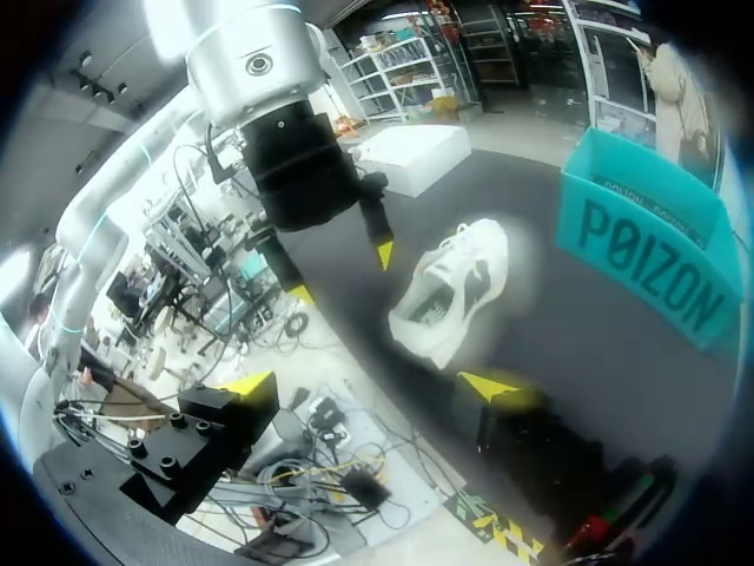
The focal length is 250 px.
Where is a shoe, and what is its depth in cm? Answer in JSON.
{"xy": [455, 290], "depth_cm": 31.5}
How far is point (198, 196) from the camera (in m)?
3.30
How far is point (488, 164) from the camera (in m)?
0.60
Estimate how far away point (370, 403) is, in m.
1.04
